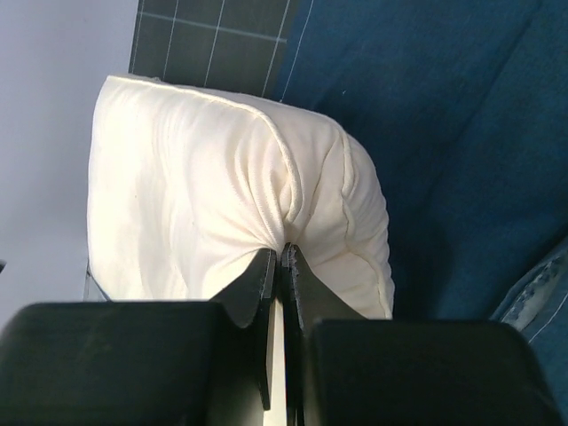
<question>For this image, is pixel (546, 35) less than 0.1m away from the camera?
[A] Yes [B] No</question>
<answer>B</answer>
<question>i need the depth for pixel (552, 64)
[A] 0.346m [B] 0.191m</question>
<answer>B</answer>
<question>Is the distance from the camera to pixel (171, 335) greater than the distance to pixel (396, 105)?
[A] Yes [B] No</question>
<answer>B</answer>
